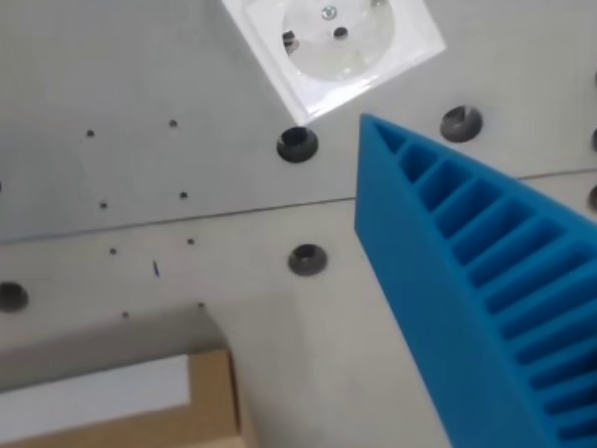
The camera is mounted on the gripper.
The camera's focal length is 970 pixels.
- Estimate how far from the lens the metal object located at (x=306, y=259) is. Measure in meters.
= 0.453
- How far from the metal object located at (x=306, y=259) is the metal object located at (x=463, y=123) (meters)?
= 0.094
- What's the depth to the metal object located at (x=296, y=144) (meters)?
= 0.433
